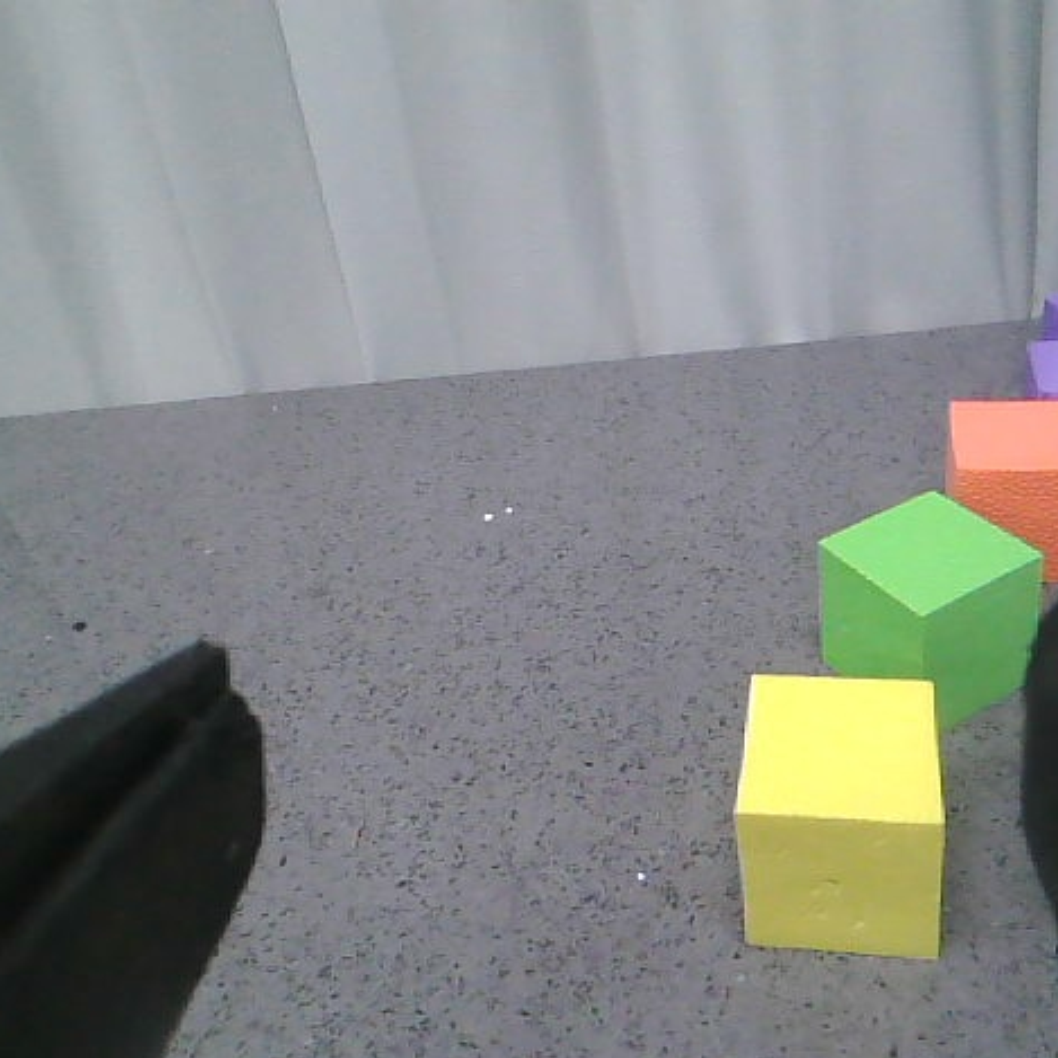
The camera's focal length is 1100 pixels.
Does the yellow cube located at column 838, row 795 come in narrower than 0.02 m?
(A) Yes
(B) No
B

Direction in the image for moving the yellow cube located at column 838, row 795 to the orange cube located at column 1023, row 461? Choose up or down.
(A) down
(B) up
B

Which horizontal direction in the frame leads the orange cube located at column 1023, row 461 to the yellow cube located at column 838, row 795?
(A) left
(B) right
A

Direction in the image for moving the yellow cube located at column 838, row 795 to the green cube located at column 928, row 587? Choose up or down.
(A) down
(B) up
B

